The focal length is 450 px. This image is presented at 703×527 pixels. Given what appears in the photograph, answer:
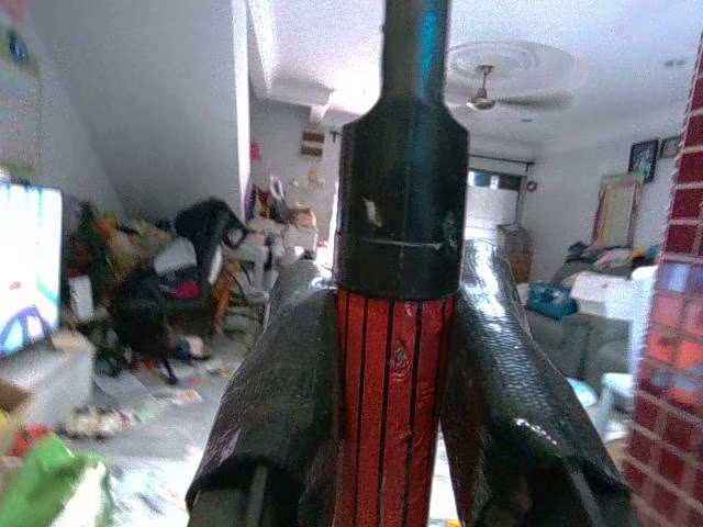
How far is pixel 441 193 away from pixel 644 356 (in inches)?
27.57

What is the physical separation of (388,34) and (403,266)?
1.41 inches

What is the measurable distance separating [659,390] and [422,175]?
68.9 cm

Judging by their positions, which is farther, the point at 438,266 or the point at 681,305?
the point at 681,305

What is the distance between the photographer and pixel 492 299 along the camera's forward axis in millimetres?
73

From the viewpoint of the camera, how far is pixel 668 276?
0.567m

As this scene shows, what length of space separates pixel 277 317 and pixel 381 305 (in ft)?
0.059

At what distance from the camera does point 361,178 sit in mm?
69

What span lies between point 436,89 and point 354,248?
0.027 m

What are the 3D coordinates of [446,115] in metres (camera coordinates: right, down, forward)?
(0.014, -0.022, 0.068)

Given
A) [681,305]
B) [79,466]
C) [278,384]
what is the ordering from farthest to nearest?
[79,466]
[681,305]
[278,384]

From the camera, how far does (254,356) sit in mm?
71

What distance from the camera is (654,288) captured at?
595mm

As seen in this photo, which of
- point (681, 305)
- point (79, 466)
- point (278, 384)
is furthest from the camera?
point (79, 466)

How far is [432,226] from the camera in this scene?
0.069 m

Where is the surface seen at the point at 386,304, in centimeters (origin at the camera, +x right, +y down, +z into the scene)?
(0.5, 0.7, 7.1)

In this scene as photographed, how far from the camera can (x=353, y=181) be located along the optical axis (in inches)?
2.77

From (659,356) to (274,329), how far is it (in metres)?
0.688

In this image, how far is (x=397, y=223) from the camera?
2.68 inches

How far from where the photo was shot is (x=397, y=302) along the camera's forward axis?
70 mm

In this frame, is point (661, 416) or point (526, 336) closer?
point (526, 336)

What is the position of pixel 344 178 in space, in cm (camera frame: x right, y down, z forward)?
(-0.1, -1.3, 7.2)
